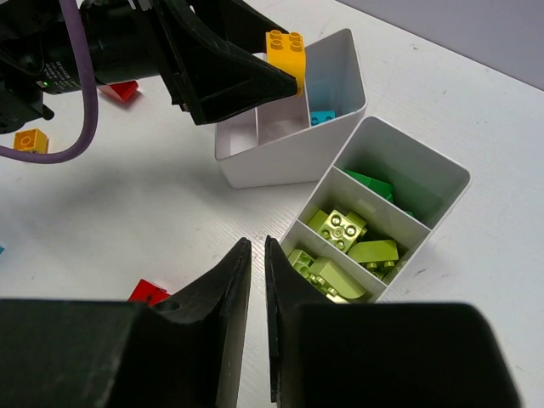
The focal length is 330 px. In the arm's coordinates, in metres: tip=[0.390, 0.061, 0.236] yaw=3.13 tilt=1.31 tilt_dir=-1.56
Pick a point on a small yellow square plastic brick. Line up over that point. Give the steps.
Small yellow square plastic brick: pixel (286, 53)
Spot straight below the gripper: (283, 309)
Gap right in the picture ≈ 0.013 m
Gap up in the picture ≈ 0.176 m
Picture right, in the arm's axes = (cos(yaw), sin(yaw)) = (cos(3.13), sin(3.13)) = (-1.000, 0.012)
Picture up, in the arm's axes = (-sin(yaw), cos(yaw)) = (-0.012, -1.000)
Move = gap right × picture right + gap up × picture up = 0.013 × (-1.000, 0.012) + 0.176 × (-0.012, -1.000) = (-0.015, -0.176) m
New position = tip + move = (0.390, 0.061) + (-0.015, -0.176) = (0.375, -0.115) m
Length of the move = √((-0.015)² + (-0.176)²) = 0.177 m
Already lined up (within 0.02 m)? 0.177 ≥ 0.02, so no
